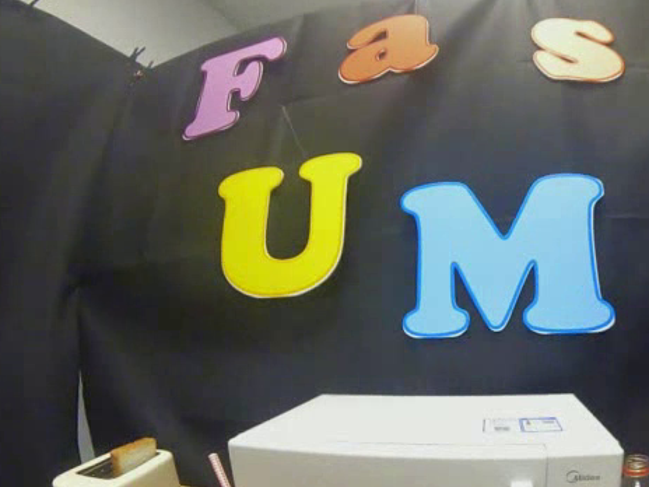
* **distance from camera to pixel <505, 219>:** 72.7 cm.
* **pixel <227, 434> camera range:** 83.5 cm.
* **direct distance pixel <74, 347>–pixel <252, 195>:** 61.7 cm.
